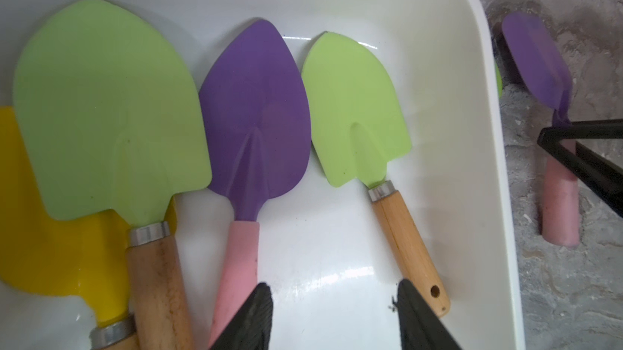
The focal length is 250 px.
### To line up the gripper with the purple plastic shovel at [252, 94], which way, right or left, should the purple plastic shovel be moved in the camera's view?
right

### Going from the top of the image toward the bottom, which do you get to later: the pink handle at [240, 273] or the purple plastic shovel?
the pink handle

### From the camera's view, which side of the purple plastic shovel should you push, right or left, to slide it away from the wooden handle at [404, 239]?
right

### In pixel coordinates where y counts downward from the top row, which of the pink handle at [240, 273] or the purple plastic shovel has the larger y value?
the pink handle

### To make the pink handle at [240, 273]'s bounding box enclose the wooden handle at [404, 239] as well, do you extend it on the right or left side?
right

